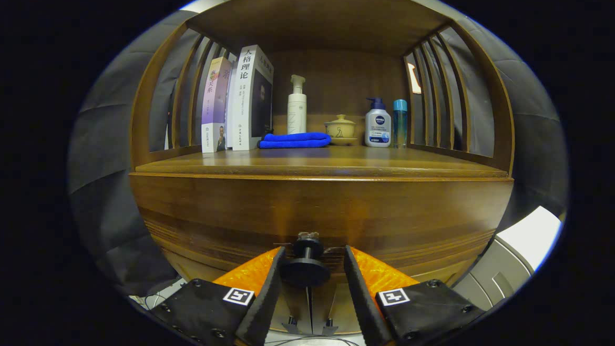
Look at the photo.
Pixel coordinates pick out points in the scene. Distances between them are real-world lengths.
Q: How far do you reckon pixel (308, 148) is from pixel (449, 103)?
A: Roughly 31.9 cm
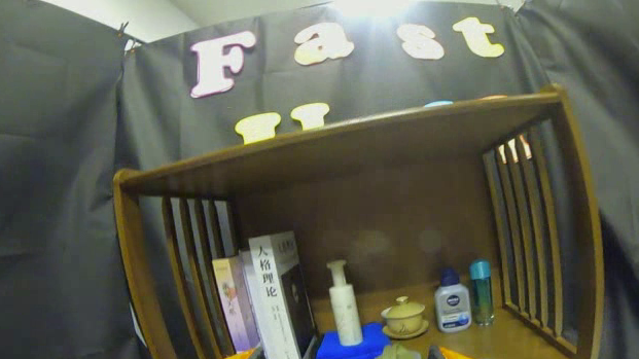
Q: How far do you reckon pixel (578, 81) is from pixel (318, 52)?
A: Roughly 102.3 cm
